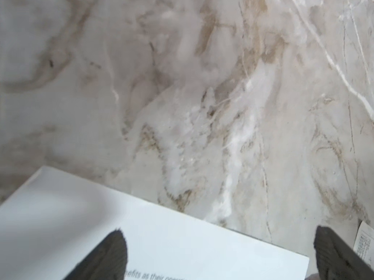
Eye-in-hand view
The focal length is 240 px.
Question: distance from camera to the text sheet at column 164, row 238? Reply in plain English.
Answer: The estimated depth of the text sheet at column 164, row 238 from the camera is 12cm.

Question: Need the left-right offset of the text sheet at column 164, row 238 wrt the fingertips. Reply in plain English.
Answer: Relative to the jaws, the side-to-side position of the text sheet at column 164, row 238 is 3cm left.

